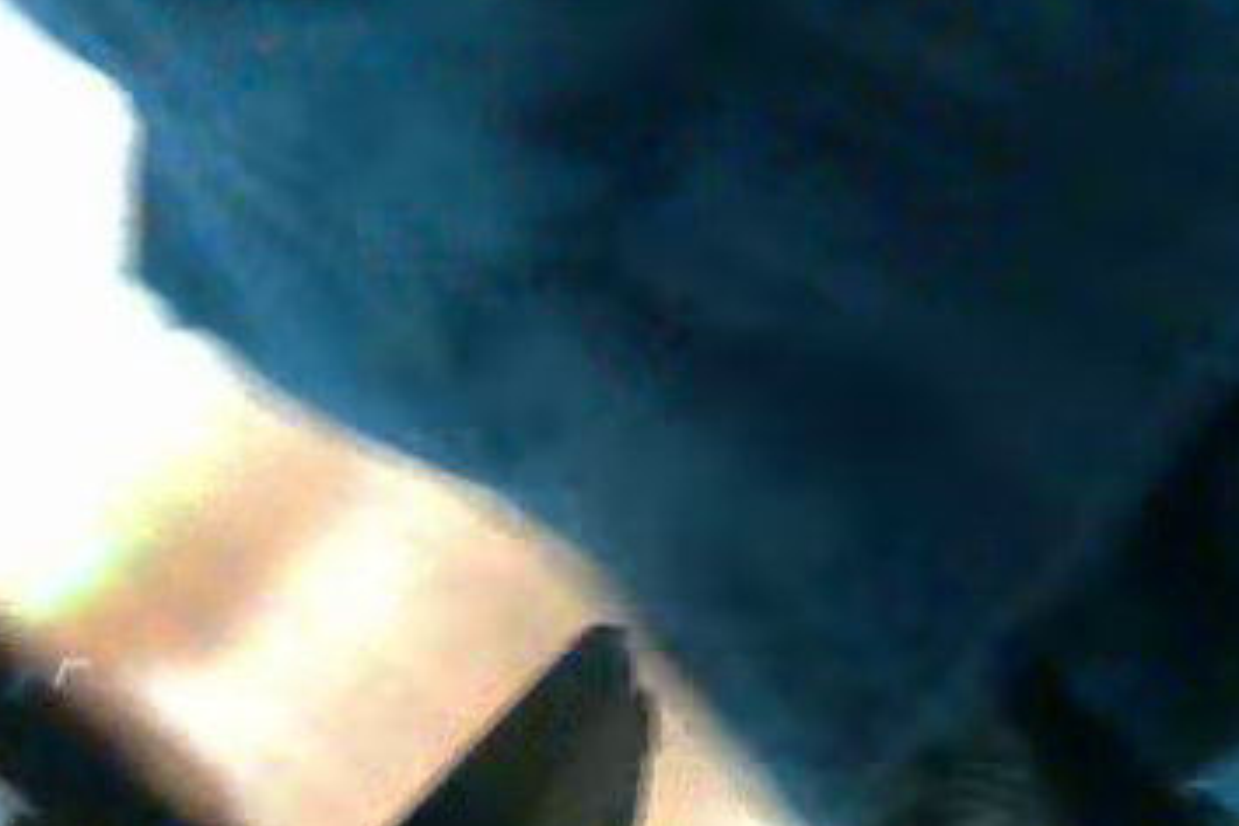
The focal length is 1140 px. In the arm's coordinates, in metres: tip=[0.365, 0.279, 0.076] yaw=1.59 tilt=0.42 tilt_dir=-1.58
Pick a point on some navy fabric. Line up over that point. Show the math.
Navy fabric: at (1016, 103)
Spot straight below the gripper: (926, 472)
Error right in the image ≈ 0.002 m
Error up in the image ≈ 0.037 m
Image right, in the arm's axes = (cos(yaw), sin(yaw)) = (cos(1.59), sin(1.59)) = (-0.019, 1.000)
Image up, in the arm's axes = (-sin(yaw), cos(yaw)) = (-1.000, -0.019)
Move = error right × image right + error up × image up = 0.002 × (-0.019, 1.000) + 0.037 × (-1.000, -0.019) = (-0.037, 0.001) m
New position = tip + move = (0.365, 0.279) + (-0.037, 0.001) = (0.328, 0.280) m
Length of the move = √((-0.037)² + 0.001²) = 0.037 m
Lined up to begin with (within 0.02 m)? 0.037 ≥ 0.02, so no
